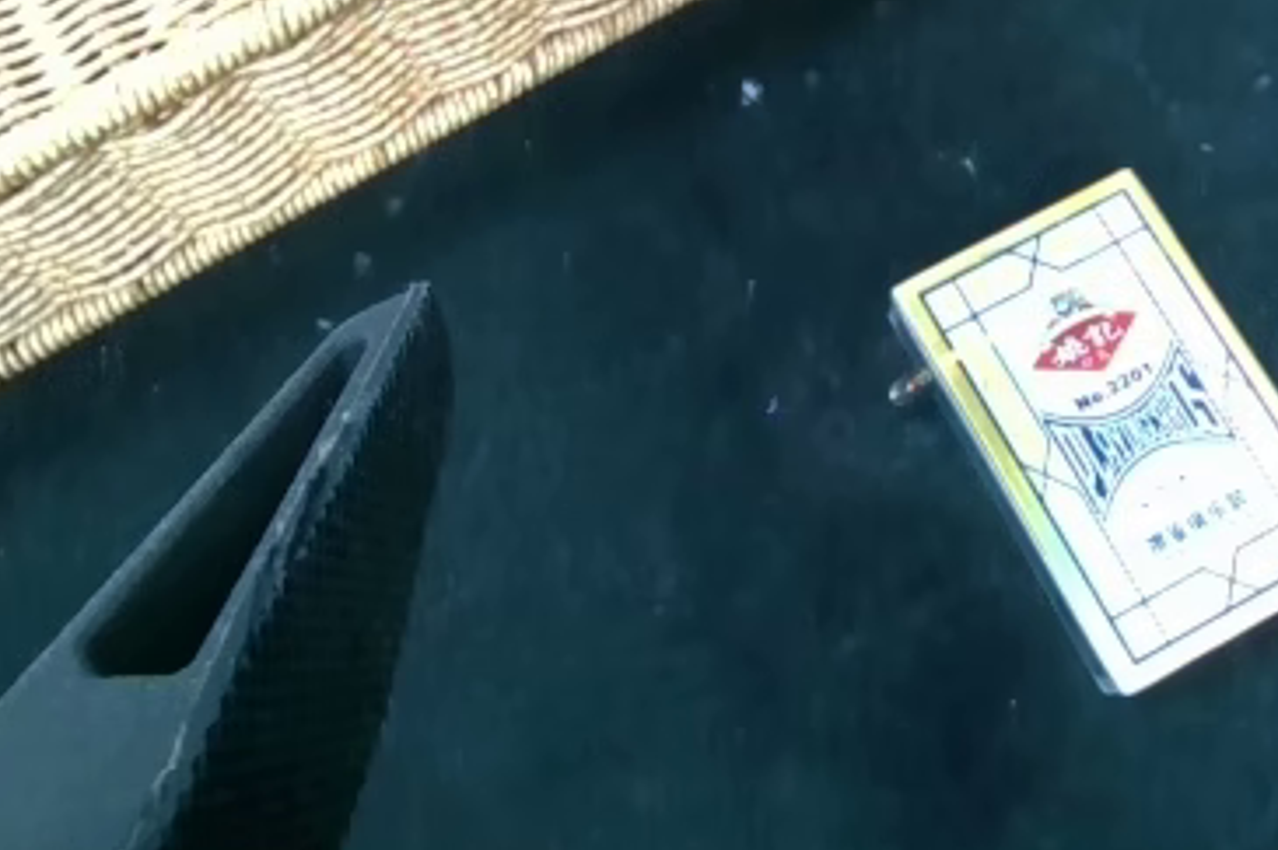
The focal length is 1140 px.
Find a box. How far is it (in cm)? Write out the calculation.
Position in the image: (1129, 428)
Edge pixels: (1012, 224), (1244, 631)
Size in pixels = sqrt((1244 - 1012)**2 + (631 - 224)**2) = 468 px
Actual size ~ 9.7 cm
Depth = focal length * actual size / size in pixels = 1140 * 9.7 / 468 = 23.6 cm
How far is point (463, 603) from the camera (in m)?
0.25
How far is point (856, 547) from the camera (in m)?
0.25
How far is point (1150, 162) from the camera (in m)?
0.27
